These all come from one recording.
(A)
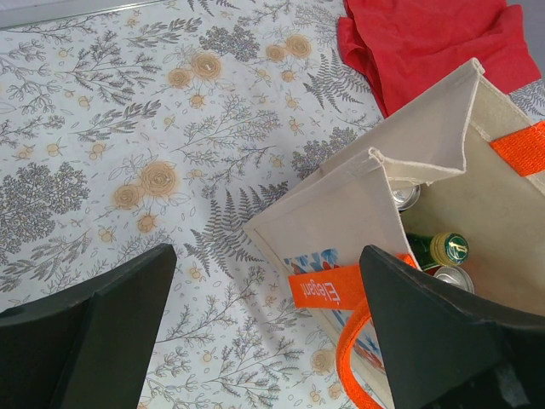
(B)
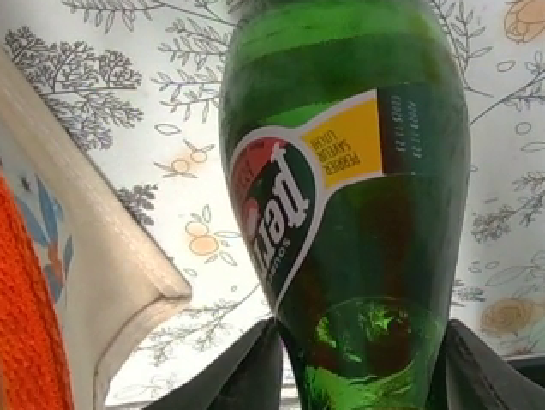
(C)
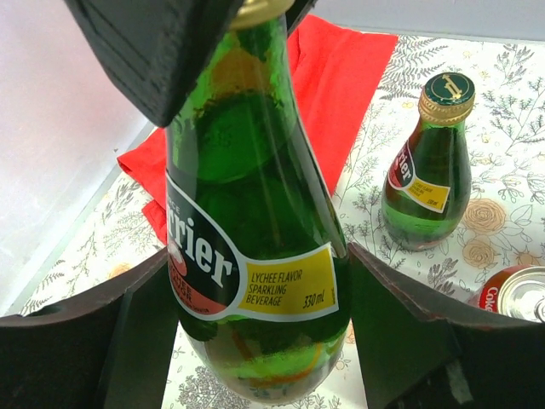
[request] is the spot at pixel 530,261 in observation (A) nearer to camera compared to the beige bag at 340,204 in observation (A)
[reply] No
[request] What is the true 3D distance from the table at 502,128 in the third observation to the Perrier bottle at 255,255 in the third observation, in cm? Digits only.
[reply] 39
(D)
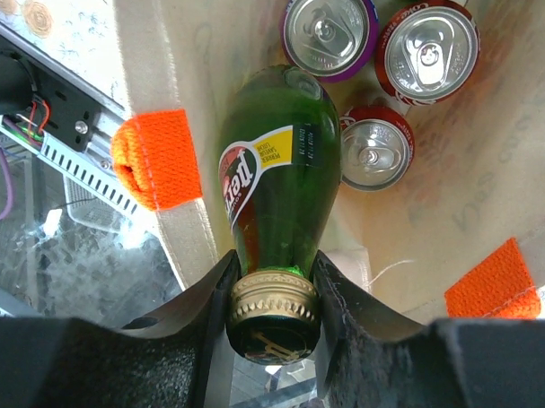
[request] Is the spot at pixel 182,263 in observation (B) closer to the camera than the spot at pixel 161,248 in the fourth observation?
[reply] Yes
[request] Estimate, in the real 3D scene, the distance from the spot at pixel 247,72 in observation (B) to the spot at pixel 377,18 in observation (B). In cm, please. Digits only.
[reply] 3
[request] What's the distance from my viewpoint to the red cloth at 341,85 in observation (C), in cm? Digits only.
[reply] 44
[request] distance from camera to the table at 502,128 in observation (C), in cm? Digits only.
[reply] 36
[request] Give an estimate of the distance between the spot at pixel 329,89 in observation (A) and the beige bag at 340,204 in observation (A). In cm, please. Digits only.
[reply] 33
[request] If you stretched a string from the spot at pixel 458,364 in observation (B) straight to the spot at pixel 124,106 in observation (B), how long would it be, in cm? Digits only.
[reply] 19
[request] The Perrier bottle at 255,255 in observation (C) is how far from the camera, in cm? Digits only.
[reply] 8
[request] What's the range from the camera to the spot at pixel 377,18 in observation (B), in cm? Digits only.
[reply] 15
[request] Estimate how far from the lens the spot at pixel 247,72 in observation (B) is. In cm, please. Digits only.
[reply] 15
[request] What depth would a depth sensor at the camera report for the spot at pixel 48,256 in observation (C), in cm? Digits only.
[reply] 46
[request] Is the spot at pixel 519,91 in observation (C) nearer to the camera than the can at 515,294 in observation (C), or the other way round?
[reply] can at 515,294 in observation (C)
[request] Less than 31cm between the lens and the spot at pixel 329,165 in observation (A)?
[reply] No
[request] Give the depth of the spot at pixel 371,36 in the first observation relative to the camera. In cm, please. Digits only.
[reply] 51
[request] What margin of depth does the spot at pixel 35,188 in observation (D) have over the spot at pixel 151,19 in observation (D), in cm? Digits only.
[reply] 36
